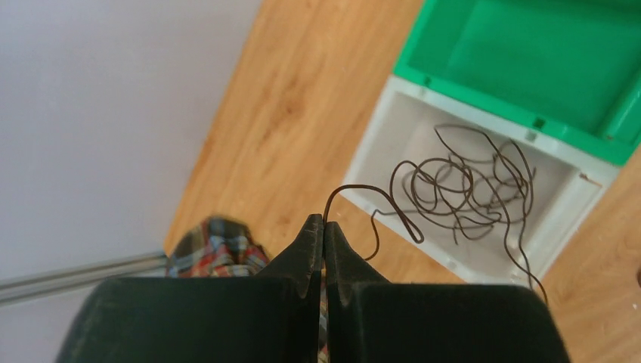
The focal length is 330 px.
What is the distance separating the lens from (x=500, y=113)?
233 mm

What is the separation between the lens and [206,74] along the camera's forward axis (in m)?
0.516

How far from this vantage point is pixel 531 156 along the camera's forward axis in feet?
0.937

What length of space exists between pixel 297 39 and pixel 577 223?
390mm

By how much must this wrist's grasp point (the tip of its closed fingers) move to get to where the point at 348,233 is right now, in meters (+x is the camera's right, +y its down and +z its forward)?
(0.029, 0.042, 0.260)

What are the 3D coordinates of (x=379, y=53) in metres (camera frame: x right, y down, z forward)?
(0.062, -0.153, 0.379)

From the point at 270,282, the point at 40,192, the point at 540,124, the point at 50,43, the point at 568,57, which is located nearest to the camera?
the point at 270,282

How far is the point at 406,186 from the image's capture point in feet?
1.129

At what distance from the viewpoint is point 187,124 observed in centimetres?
55.1

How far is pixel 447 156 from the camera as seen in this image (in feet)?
1.083

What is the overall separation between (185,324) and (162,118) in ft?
1.819

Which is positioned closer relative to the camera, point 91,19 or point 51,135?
point 91,19

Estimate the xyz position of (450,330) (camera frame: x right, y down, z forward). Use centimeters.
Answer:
(1.2, 1.4, 3.1)

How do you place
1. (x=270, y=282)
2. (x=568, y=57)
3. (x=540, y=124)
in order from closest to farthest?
(x=270, y=282), (x=540, y=124), (x=568, y=57)

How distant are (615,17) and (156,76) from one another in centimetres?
51.8

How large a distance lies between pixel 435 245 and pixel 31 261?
62.2 cm

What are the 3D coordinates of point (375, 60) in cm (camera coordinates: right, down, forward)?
(5.8, -14.7, 38.3)

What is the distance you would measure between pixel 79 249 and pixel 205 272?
0.262 meters

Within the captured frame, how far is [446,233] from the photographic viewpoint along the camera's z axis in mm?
323

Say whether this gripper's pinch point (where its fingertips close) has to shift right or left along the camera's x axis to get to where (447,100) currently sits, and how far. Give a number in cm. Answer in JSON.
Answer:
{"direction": "right", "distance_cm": 9.7}

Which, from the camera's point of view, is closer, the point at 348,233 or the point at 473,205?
the point at 473,205

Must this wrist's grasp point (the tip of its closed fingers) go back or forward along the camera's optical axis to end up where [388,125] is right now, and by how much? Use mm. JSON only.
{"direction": "forward", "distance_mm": 156}

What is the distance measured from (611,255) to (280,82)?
1.380 ft

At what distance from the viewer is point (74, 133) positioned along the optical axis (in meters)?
0.443

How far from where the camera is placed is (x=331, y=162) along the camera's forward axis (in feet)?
1.391

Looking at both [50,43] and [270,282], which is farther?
[50,43]

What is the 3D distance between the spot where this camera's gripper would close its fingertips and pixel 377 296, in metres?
0.117
